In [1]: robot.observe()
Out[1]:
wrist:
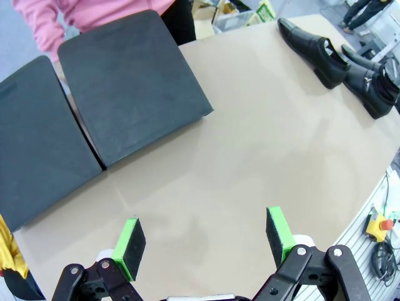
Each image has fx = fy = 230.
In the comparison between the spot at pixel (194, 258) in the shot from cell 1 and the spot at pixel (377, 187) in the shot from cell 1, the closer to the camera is the spot at pixel (194, 258) in the shot from cell 1.
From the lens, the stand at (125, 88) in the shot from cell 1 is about 0.361 m away.
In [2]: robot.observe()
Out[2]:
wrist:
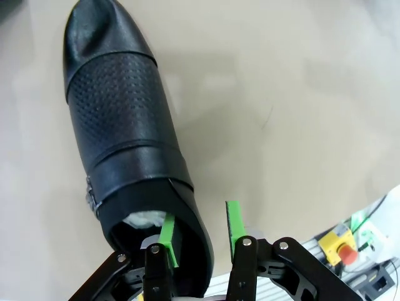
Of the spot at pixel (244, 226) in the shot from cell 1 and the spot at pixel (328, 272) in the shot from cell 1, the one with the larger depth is the spot at pixel (244, 226) in the shot from cell 1.
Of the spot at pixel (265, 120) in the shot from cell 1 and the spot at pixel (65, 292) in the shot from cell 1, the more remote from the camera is the spot at pixel (265, 120) in the shot from cell 1.
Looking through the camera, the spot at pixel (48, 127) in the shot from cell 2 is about 0.193 m away.
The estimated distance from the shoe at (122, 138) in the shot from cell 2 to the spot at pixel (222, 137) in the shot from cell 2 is 0.109 m.
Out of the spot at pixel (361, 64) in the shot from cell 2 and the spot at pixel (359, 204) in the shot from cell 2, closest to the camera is the spot at pixel (361, 64) in the shot from cell 2.
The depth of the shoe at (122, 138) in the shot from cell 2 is 0.137 m.
